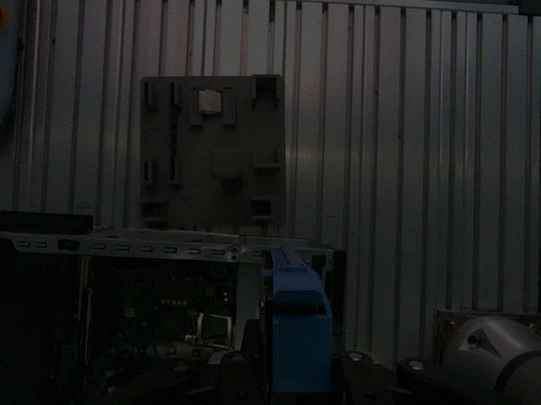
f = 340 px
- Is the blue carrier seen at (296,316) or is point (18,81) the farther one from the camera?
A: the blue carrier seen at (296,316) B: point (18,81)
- B: point (18,81)
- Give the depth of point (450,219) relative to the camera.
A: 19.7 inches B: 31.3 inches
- A: 19.7 inches
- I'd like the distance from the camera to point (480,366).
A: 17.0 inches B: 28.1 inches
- A: 17.0 inches
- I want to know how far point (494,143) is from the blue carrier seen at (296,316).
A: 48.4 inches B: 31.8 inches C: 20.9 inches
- C: 20.9 inches
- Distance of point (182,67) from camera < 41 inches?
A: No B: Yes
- B: Yes
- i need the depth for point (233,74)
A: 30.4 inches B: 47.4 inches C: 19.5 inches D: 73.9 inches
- C: 19.5 inches
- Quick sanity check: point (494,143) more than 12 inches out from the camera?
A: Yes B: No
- A: Yes
